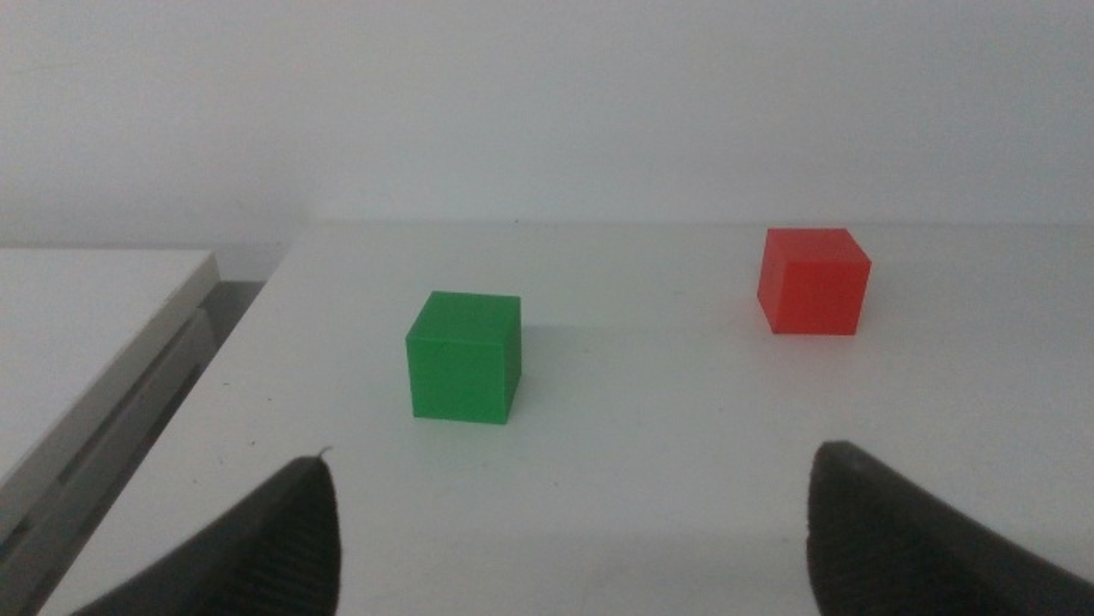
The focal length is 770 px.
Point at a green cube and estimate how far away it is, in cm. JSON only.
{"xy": [465, 332], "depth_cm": 38.7}
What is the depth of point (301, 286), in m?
0.536
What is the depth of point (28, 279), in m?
0.541
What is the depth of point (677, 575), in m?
0.316
